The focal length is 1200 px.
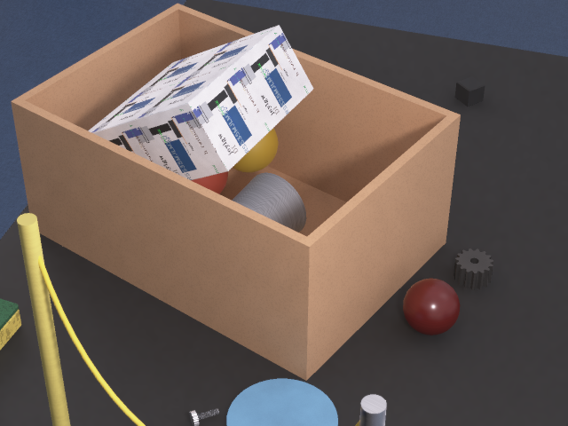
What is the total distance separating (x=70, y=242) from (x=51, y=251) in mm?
25

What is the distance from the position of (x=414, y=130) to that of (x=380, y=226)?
0.465ft

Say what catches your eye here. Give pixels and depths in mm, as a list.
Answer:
- bolt [201,415]: 1109 mm
- ball [431,306]: 1169 mm

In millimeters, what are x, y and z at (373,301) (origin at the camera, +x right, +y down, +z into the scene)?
(91, 90, 1215)

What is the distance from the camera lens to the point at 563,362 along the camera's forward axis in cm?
117.7

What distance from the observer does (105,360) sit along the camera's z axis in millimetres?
1177

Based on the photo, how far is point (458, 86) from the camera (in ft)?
5.02

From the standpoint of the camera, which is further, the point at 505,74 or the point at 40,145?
the point at 505,74

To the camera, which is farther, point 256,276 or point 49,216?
point 49,216

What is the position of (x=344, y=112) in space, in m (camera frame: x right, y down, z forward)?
(0.066, -0.109, 1.298)

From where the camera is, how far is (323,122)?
132.7 cm

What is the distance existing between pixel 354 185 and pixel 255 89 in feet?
0.69

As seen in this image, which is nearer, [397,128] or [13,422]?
[13,422]

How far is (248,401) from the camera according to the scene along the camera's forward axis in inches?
44.50

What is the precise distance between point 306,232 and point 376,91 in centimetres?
18.1

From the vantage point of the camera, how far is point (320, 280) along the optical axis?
1.09m

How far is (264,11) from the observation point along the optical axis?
1.72 metres

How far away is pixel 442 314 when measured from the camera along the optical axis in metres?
1.17
